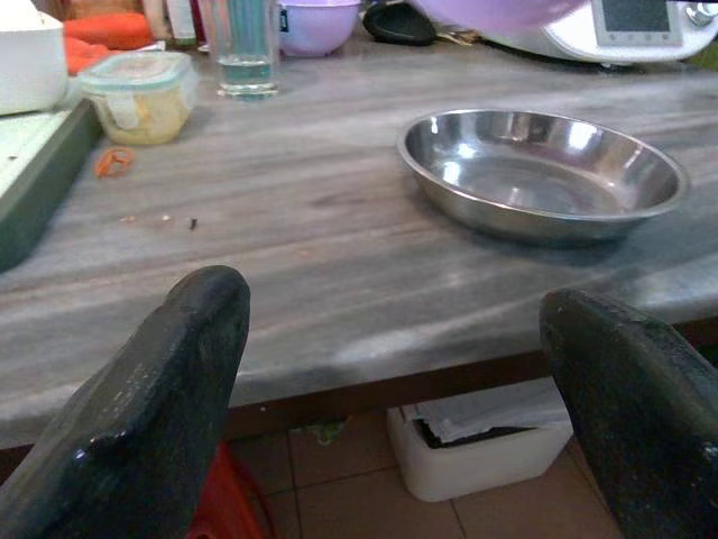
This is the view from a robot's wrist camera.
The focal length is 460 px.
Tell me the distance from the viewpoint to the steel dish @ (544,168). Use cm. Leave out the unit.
30.0
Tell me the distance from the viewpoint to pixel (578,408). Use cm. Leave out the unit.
8.6
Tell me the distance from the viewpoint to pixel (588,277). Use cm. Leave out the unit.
21.6
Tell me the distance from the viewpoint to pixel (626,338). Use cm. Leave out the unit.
7.4
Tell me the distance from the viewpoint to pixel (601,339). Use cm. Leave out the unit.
7.9
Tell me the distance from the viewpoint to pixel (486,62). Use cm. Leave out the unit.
59.9
